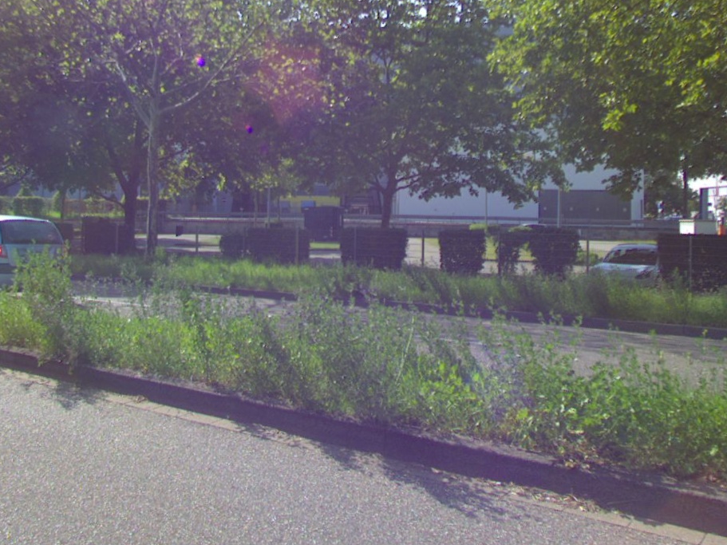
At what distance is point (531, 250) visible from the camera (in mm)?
22708

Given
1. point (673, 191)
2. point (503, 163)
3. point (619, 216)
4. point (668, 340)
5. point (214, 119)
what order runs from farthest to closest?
1. point (619, 216)
2. point (214, 119)
3. point (503, 163)
4. point (673, 191)
5. point (668, 340)

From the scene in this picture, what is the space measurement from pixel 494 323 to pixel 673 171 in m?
10.1

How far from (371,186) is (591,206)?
178 ft

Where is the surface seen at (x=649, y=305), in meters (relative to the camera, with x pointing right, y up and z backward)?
(4.20, -0.44, -12.31)

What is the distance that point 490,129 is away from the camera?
2543 cm

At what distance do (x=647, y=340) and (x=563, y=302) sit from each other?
1.83m

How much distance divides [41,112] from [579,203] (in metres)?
60.2

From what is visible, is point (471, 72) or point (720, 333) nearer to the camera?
point (720, 333)

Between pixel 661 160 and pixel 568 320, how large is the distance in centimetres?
947

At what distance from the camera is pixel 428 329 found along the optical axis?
11454 mm

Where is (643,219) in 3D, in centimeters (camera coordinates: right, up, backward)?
(2674, 506, -7910)

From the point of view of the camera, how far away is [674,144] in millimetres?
20772

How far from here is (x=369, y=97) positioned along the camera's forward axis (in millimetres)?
27503

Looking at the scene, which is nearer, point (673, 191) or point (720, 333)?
point (720, 333)

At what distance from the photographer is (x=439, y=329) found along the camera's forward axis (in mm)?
11526

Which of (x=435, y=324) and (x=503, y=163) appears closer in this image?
(x=435, y=324)

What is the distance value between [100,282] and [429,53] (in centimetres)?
1926

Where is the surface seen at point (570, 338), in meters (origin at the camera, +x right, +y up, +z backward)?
(2.70, -0.82, -10.89)

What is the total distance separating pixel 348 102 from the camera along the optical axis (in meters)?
26.7

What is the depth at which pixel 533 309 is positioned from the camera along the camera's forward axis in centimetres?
1289

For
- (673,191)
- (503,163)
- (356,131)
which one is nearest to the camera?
(673,191)

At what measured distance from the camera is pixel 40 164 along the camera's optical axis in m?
32.9
